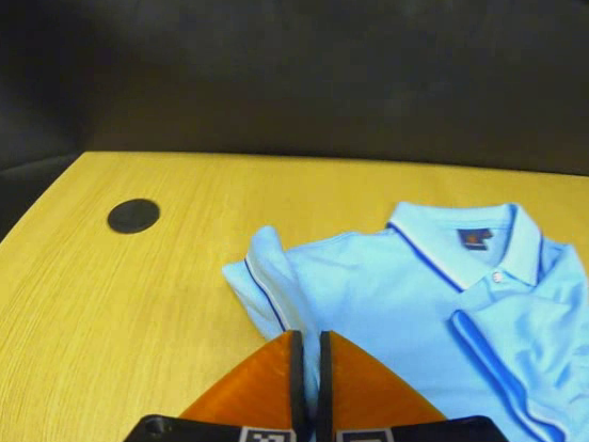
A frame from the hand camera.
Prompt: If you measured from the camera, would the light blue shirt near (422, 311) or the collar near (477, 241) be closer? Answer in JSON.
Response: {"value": "light blue shirt"}

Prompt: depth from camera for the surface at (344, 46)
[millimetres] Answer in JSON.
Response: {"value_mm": 301}

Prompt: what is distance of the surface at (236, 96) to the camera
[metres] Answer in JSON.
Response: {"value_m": 0.343}

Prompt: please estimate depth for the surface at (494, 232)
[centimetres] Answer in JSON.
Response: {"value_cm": 30.3}

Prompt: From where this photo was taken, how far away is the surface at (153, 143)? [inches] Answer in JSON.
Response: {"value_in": 15.2}

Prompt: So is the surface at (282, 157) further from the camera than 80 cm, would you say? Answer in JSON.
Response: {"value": false}

